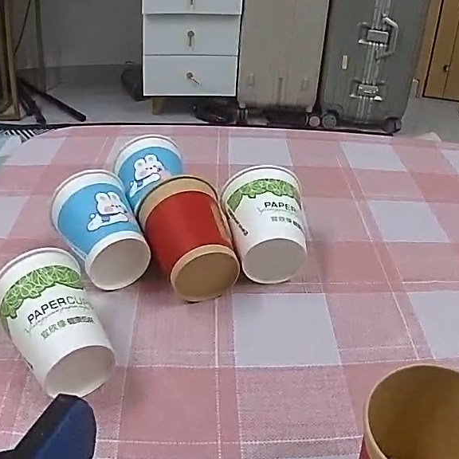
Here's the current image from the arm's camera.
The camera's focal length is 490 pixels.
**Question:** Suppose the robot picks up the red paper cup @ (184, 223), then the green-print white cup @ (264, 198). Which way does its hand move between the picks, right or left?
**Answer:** Right.

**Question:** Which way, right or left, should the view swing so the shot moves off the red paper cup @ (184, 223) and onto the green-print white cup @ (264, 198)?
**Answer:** Right.

